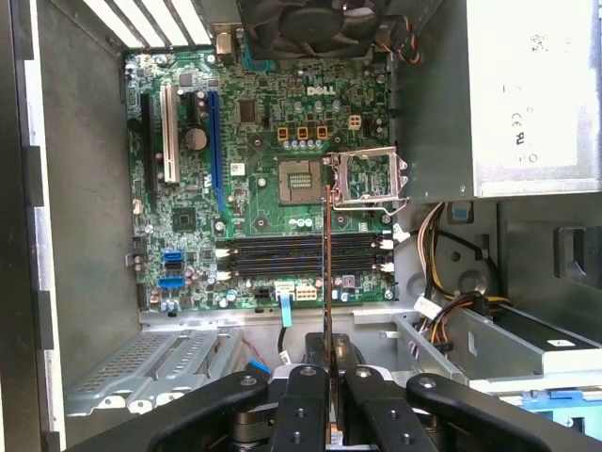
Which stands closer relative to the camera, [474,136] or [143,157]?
[474,136]

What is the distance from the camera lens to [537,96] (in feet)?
0.687

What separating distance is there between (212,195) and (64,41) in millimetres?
158

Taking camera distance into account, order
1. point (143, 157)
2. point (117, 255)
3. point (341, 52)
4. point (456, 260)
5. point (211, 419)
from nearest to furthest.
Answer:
point (211, 419) < point (341, 52) < point (117, 255) < point (143, 157) < point (456, 260)

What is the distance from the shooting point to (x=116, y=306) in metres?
0.314

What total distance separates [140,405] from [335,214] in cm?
22.0

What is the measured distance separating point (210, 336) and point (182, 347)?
0.030m

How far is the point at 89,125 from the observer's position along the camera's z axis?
287mm

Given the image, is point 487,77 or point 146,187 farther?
point 146,187

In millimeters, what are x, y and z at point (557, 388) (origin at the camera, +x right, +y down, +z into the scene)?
(148, 91, 213)

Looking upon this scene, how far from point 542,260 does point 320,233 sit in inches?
7.26

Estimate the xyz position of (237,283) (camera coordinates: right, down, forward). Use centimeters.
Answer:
(-6.1, 5.0, 35.1)

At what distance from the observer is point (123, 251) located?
1.086 feet

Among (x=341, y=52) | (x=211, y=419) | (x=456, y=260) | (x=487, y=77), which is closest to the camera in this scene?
(x=211, y=419)

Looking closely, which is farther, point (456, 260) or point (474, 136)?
point (456, 260)

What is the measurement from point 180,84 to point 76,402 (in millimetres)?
267

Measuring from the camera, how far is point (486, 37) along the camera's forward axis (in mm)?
208

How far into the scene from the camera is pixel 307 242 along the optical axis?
13.63 inches

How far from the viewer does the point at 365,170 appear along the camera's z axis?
35.0 cm

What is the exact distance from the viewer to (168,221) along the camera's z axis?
348 mm

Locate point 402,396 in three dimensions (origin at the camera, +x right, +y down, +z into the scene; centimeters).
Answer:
(2.8, 4.7, 10.5)

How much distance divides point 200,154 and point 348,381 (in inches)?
11.14

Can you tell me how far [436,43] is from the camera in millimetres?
250
